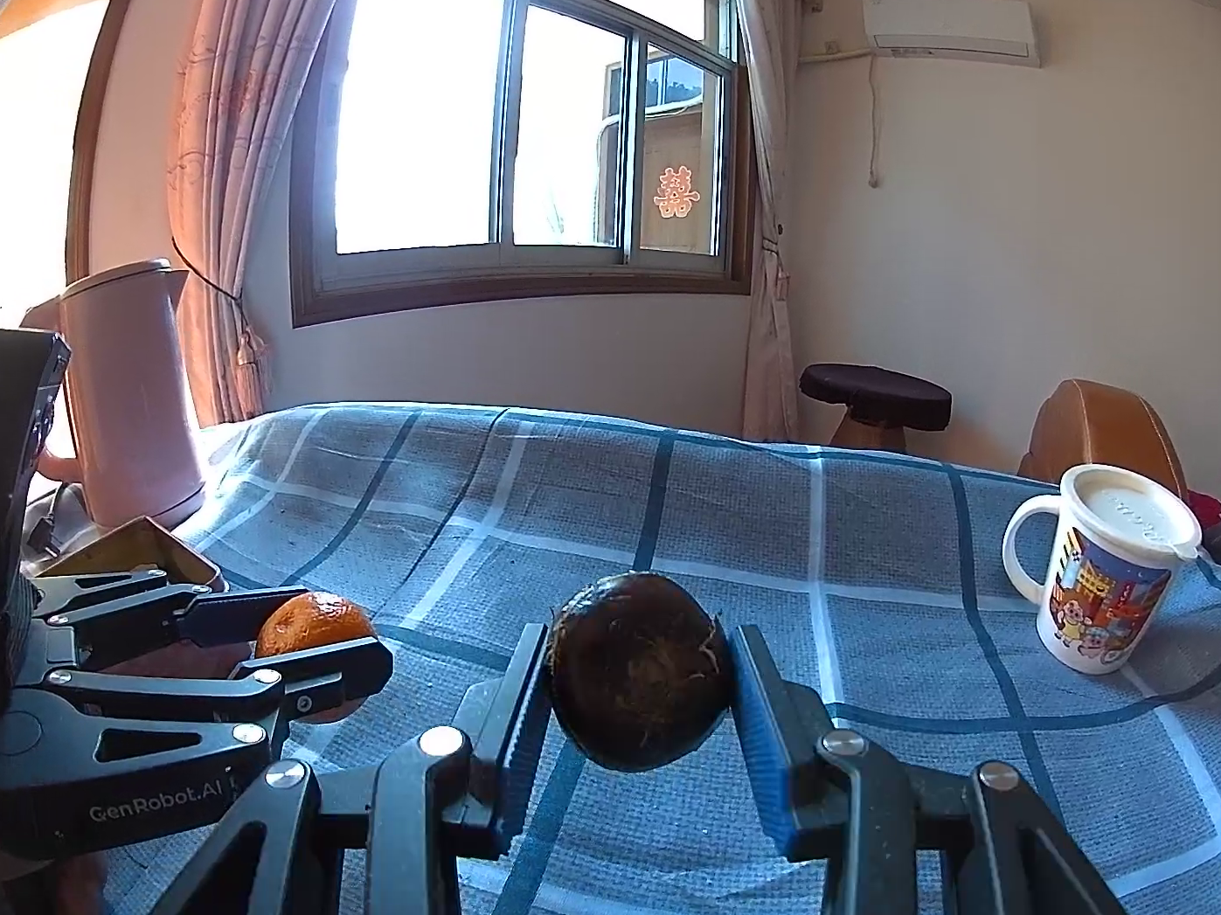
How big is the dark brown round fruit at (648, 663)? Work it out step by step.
Actual size ≈ 3.9 cm
Opposite edges: (555, 714), (720, 625)
Size in pixels = √((720 - 555)² + (714 - 625)²) = 187 px
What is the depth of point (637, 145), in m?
1.566
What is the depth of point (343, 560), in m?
0.311
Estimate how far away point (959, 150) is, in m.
1.611
